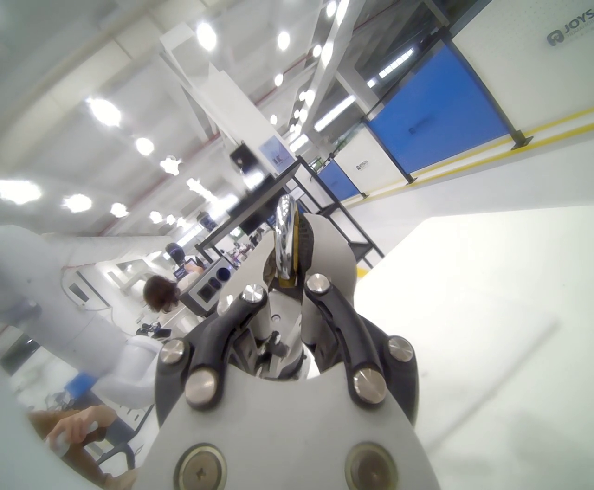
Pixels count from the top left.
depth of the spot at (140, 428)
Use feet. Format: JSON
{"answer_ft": 8.3}

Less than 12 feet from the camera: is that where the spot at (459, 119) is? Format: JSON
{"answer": true}

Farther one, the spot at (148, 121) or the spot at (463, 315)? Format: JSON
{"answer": "spot at (148, 121)"}

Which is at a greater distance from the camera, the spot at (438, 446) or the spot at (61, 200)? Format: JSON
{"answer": "spot at (61, 200)"}

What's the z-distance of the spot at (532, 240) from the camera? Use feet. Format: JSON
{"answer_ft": 1.1}

